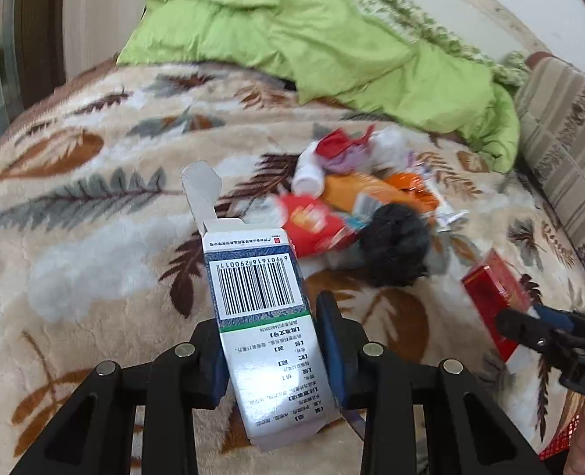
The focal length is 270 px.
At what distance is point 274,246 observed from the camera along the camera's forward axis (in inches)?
4.23

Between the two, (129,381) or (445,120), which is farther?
(445,120)

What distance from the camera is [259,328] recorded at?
89mm

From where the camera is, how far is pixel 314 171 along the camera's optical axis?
0.254 metres

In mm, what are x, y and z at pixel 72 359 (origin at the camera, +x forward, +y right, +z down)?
(107, -128, 74)

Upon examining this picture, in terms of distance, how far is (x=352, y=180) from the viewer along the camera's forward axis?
0.845ft

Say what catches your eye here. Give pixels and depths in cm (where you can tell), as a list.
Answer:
- barcode [257, 283]: 9.7 cm
- red pack [496, 288]: 13.9 cm
- green quilt [303, 33]: 41.4 cm
- striped cushion [579, 165]

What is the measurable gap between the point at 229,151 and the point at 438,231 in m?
0.259

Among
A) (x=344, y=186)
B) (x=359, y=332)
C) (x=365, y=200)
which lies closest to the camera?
(x=359, y=332)

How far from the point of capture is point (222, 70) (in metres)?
0.468

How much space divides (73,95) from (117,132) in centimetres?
26.2

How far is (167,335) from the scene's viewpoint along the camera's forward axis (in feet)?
0.461

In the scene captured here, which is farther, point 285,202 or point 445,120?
point 445,120

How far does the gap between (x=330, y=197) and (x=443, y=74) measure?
56.9cm

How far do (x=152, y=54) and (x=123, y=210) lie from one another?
1.619ft

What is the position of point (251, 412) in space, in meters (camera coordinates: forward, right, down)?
(0.074, -0.012, 0.057)

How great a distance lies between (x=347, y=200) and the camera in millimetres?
248

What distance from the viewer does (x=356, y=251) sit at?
0.226 metres
